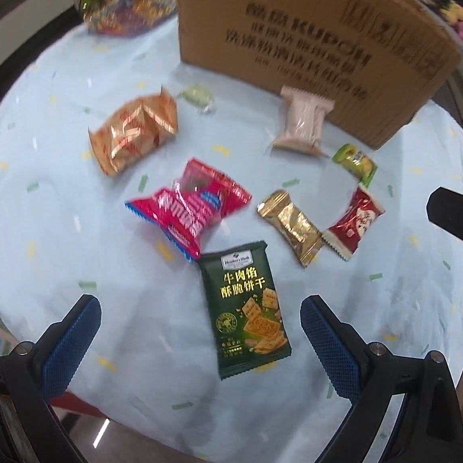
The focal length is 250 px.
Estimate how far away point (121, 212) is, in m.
0.183
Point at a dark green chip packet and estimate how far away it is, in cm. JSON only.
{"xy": [242, 299], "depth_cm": 15.6}
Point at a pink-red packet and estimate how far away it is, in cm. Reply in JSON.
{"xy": [204, 196], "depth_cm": 15.6}
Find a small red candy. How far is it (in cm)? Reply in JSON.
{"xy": [344, 234], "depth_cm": 16.5}
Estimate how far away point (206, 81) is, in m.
0.220
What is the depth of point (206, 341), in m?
0.158
